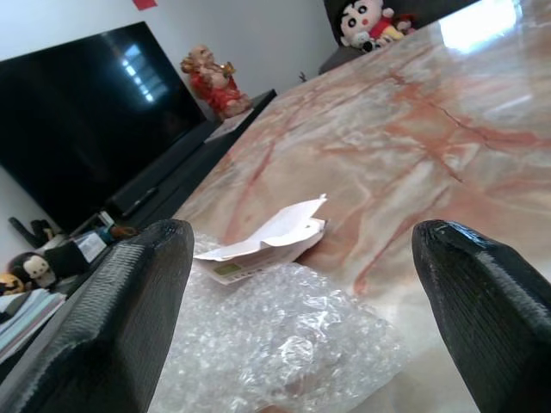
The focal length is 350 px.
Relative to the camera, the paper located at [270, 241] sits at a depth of 24.9 centimeters.
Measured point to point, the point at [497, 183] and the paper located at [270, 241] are 16.6 centimeters apart.
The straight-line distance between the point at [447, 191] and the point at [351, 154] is 15.5 centimeters.
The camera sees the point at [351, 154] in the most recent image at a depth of 40.8 centimeters.
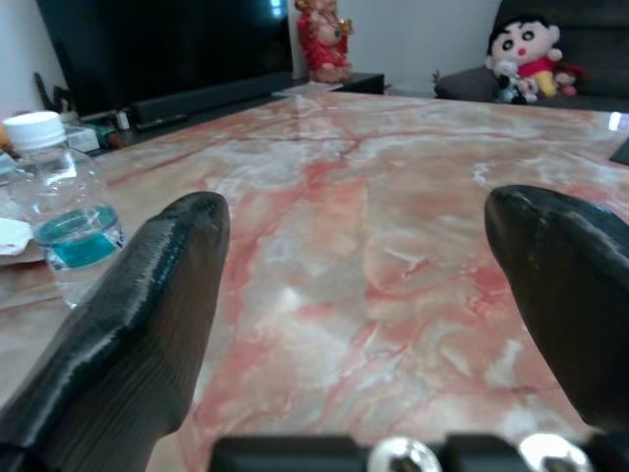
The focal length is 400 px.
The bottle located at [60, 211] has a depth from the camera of 24.7 centimeters.
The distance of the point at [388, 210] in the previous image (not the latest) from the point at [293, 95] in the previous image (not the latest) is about 63.3 centimeters.
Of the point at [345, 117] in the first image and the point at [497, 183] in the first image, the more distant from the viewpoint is the point at [345, 117] in the first image.
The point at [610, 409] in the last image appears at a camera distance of 6.7 centimeters.
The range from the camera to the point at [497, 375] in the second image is 21.2 centimeters.
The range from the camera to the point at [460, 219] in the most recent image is 35.7 centimeters.
